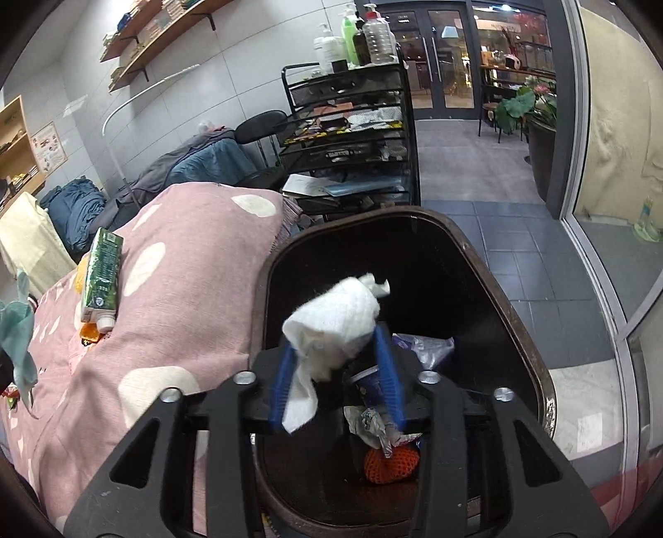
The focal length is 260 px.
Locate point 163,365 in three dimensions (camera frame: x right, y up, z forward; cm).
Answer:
(-11.9, -6.7, 13.5)

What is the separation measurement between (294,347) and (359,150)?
1.891 ft

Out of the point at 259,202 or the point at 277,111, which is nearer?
the point at 259,202

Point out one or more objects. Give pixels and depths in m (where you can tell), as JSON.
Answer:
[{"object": "open dark trash bin", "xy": [476, 265], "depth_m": 0.201}, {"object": "white crumpled tissue", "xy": [335, 318], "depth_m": 0.108}, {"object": "black wire rack", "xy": [352, 137]}, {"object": "glass wall", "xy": [600, 165]}]

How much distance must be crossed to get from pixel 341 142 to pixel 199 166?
71.5cm

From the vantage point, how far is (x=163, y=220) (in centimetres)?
27.8

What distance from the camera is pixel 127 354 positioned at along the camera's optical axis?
0.129 meters

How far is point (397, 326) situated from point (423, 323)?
0.153 ft

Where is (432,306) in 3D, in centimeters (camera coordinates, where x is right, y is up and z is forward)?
(13.1, -5.3, 32.9)

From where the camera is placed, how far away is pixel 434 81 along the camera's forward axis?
116.04 inches

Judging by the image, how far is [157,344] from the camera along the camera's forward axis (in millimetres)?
145

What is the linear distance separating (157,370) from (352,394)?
36.2 cm

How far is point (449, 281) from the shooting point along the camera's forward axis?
25.8 cm

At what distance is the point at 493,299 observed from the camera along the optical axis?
17.4cm

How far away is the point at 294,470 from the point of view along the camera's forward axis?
0.550ft

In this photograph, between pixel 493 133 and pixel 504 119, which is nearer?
pixel 504 119

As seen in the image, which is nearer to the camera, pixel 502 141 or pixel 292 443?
pixel 292 443

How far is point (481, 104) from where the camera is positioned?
9.049 ft
